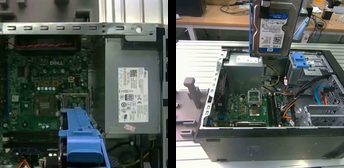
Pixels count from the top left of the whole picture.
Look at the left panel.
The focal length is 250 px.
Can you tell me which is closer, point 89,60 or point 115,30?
point 115,30

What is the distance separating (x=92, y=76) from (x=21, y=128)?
17.3 centimetres

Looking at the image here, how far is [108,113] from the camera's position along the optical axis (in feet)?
1.17

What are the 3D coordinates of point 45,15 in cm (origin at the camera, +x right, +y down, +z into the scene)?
(-7.9, -14.0, 49.4)

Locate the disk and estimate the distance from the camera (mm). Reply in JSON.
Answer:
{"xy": [84, 148], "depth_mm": 127}

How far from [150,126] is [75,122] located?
0.21 meters

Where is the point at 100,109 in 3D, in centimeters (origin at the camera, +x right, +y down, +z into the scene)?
(2.5, 4.0, 39.7)

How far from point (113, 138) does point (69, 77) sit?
0.15m

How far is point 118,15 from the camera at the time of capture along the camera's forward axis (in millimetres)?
518

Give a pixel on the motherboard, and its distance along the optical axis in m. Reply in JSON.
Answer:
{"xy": [44, 95], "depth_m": 0.485}

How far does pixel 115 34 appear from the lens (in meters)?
0.34

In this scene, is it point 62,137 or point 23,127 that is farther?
point 23,127

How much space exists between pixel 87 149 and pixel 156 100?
0.26 metres

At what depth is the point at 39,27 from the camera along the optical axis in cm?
32.8

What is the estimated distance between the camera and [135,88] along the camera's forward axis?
359 millimetres

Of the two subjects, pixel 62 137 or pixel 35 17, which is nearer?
pixel 62 137

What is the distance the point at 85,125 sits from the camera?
17.4cm

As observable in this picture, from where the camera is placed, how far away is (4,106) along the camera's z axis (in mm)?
451

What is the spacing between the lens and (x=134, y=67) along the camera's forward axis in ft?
1.18
